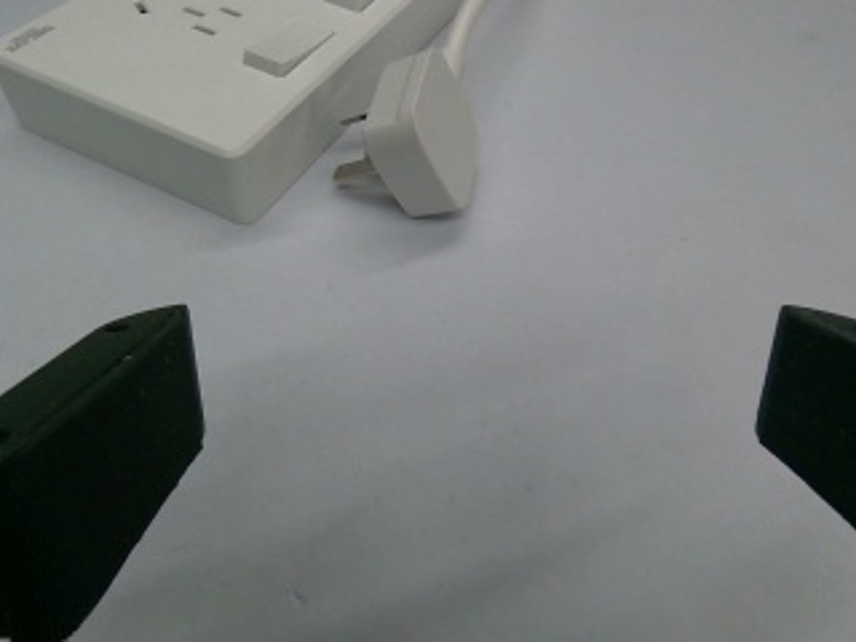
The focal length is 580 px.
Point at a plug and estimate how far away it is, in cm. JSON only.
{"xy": [418, 127], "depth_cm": 14.5}
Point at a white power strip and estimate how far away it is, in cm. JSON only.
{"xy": [201, 92], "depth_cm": 15.9}
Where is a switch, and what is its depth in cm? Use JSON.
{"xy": [276, 54], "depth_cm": 16.7}
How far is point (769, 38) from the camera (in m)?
0.258
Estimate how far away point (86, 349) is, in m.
0.075
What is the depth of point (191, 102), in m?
0.156
